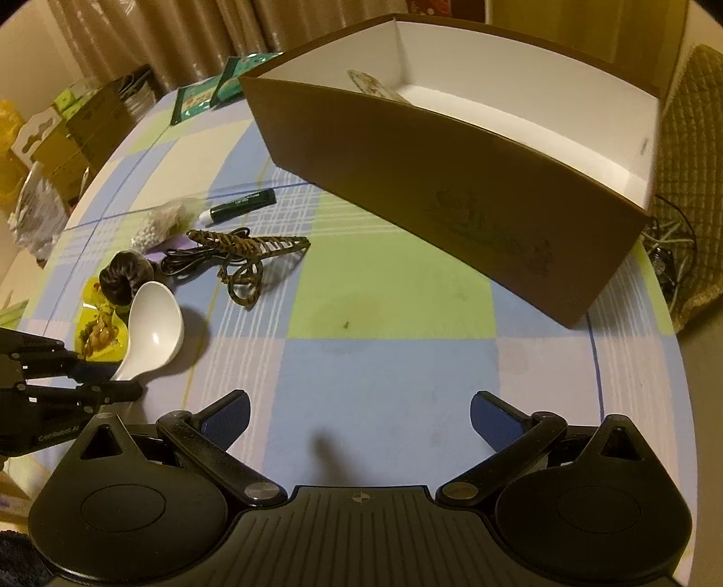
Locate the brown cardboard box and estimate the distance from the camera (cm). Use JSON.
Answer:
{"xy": [407, 181], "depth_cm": 21.7}

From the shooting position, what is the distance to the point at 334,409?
0.21 meters

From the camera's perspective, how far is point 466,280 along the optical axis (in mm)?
234

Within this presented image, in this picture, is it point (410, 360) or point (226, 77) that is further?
point (226, 77)

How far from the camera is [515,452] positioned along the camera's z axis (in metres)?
0.07

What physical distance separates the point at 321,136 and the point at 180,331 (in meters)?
0.19

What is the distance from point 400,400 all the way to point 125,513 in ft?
0.58

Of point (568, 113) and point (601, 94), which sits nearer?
point (601, 94)

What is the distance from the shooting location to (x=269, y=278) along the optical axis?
269mm

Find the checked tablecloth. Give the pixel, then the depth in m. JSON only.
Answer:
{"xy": [383, 361], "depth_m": 0.218}

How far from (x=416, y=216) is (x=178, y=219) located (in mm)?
243

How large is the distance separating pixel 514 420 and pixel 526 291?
0.467 ft

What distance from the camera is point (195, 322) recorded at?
265 millimetres

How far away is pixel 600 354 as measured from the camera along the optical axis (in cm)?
18.6

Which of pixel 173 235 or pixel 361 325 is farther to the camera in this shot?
pixel 173 235

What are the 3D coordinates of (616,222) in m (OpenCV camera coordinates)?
(0.121, -0.041, 0.114)

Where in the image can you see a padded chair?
(691,181)

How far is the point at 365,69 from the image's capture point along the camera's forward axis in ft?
1.09

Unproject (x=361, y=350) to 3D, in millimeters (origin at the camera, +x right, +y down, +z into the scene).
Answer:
(7, 25, 225)

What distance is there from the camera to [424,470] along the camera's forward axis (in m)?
0.18
